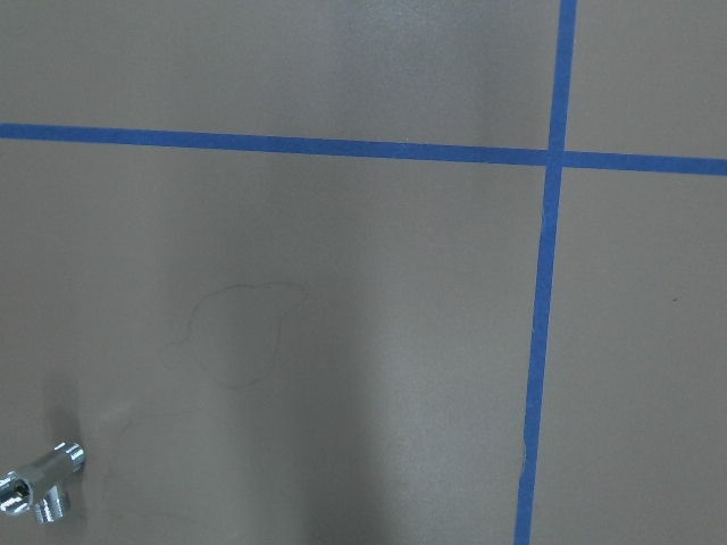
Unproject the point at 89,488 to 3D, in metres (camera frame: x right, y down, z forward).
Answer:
(-0.190, 0.151, 0.362)

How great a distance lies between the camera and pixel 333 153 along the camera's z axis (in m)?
0.339

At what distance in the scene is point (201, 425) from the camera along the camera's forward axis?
0.355 metres

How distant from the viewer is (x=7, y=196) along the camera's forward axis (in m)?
0.353

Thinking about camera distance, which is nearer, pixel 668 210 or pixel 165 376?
pixel 668 210

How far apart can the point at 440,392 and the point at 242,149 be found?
8.07 inches

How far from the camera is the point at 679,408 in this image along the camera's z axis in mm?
336

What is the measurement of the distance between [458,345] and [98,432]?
0.252 metres

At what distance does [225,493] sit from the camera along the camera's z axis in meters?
0.357

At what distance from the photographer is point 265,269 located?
1.135ft

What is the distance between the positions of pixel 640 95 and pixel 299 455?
1.045ft

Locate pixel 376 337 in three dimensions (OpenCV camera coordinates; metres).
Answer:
(0.008, 0.044, 0.344)

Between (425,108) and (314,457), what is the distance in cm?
24.0

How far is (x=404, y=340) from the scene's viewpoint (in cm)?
34.3

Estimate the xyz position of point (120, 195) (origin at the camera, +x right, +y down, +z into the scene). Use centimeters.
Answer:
(-16.1, -5.0, 34.8)

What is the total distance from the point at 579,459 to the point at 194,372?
0.261 m

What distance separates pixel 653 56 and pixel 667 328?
0.560 ft

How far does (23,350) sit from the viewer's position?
35.8cm

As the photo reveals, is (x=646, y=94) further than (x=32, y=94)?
No

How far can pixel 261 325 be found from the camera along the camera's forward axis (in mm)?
348
